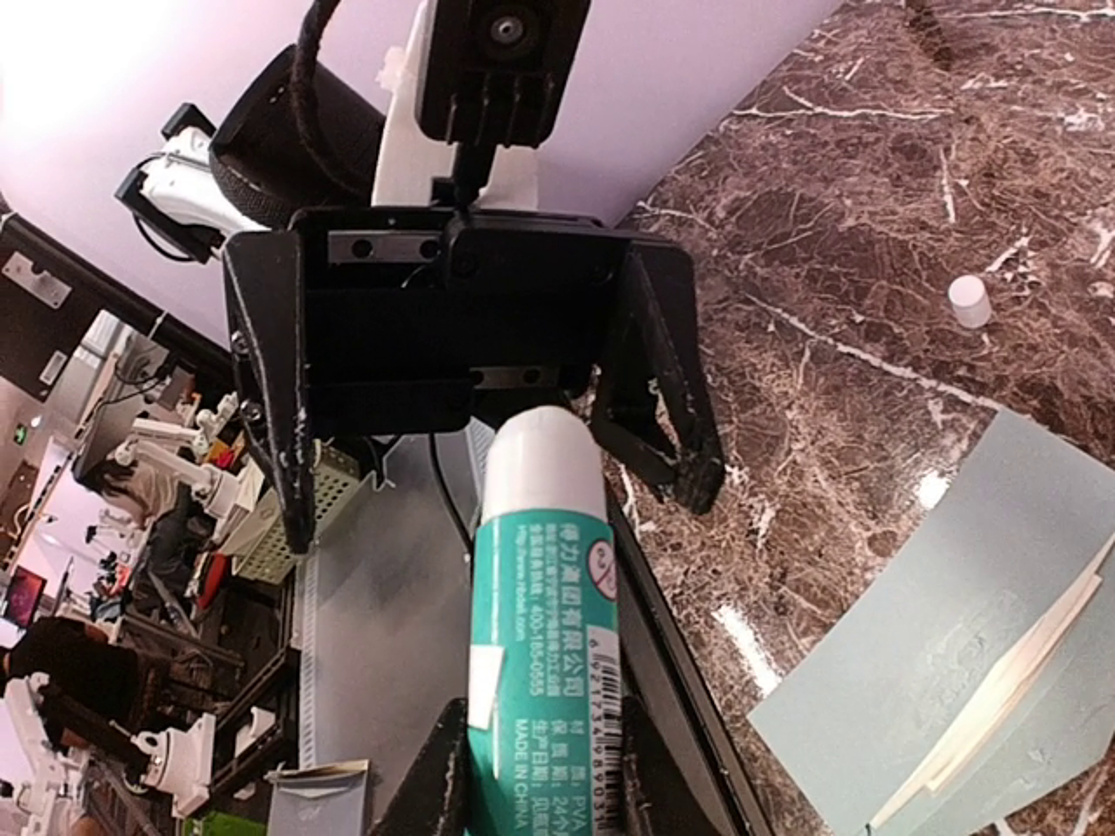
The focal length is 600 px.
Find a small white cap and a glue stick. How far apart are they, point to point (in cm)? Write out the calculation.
Small white cap: at (969, 300), depth ≈ 27.8 cm
Glue stick: at (544, 666), depth ≈ 7.7 cm
Offset across the image ≈ 26.6 cm
Depth offset = 27.8 - 7.7 = 20.1 cm
Straight-line distance = sqrt(offset across the image^2 + depth offset^2) = sqrt(26.6^2 + 20.1^2) = 33.3 cm
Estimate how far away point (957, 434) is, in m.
0.27
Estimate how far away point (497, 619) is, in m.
0.08
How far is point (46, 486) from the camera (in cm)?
282.6
